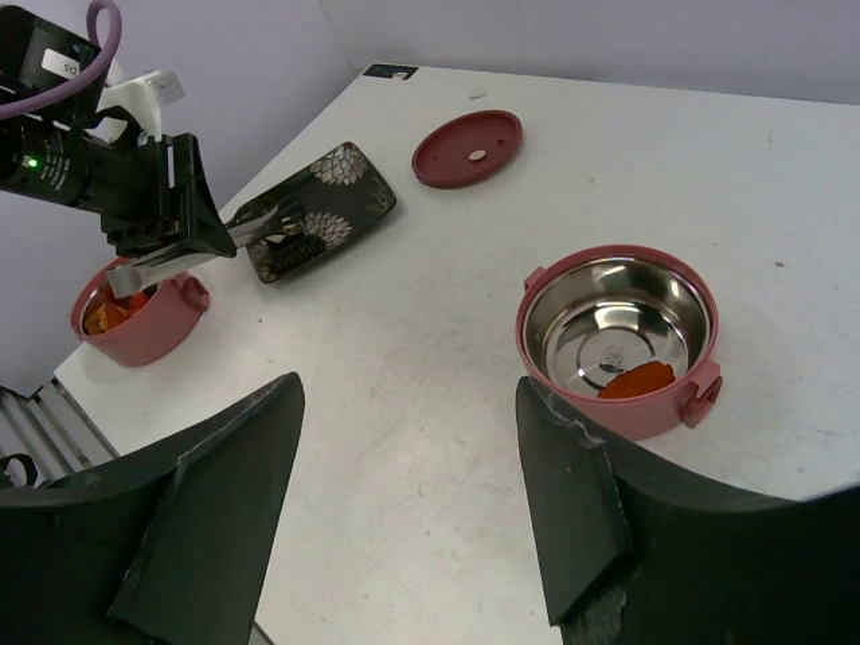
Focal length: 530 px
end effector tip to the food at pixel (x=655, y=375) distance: 31 cm
